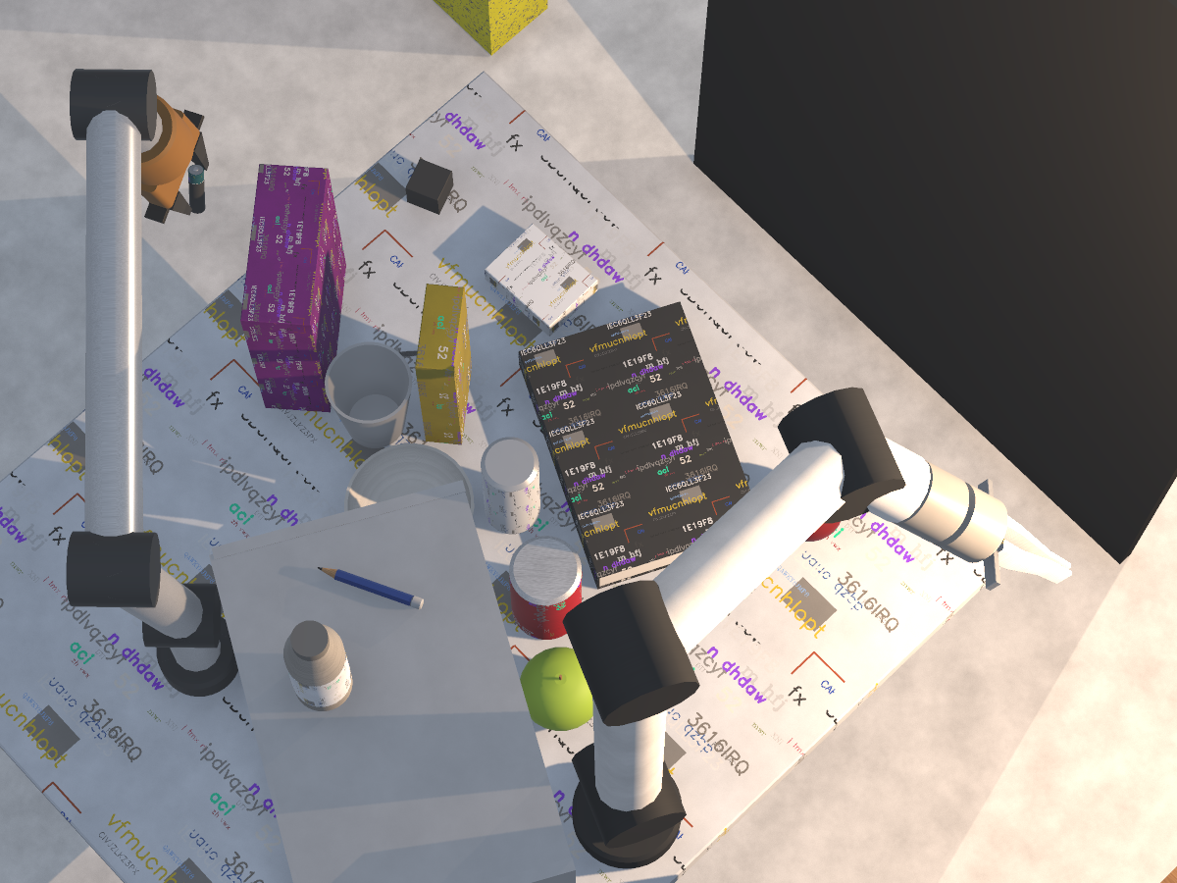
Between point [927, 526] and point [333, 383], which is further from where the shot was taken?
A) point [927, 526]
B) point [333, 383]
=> B)
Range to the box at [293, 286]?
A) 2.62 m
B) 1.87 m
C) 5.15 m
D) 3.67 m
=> A)
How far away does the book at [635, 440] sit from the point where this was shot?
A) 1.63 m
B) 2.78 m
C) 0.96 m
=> B)
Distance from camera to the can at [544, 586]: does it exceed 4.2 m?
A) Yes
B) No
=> B)
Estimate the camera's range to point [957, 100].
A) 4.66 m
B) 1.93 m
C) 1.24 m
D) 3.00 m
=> D)
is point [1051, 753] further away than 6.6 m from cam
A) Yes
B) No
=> B)
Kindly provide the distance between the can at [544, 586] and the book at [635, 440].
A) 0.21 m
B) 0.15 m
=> A)
